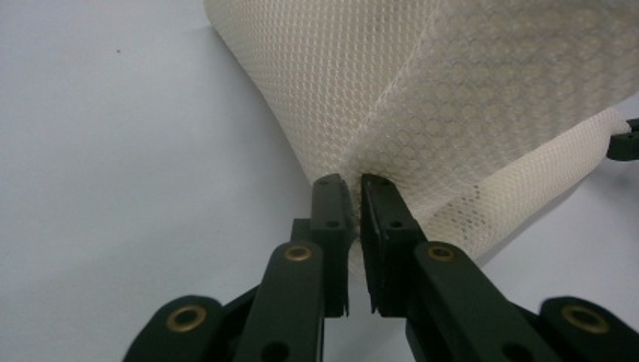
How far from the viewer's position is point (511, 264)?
20.5 cm

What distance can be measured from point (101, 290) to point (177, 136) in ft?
0.297

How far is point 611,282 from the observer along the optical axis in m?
0.219

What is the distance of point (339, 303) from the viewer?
79mm

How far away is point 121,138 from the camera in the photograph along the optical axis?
0.590 ft

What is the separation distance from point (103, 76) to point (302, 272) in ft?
0.672

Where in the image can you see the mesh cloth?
(422, 97)

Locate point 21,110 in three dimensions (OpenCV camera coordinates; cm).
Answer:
(-15.8, -3.7, 17.2)

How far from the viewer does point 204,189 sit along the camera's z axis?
6.94 inches

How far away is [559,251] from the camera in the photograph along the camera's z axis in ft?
0.733

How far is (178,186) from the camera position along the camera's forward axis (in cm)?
17.3

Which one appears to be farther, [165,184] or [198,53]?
[198,53]

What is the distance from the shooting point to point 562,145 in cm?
21.4

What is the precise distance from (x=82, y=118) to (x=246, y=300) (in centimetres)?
17.3

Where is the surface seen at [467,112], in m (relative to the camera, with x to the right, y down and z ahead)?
(0.037, -0.017, 0.082)

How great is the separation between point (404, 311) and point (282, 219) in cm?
10.7

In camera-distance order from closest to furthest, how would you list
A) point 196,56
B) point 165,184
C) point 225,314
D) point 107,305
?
point 225,314 → point 107,305 → point 165,184 → point 196,56

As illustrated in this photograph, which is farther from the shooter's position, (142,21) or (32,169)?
(142,21)
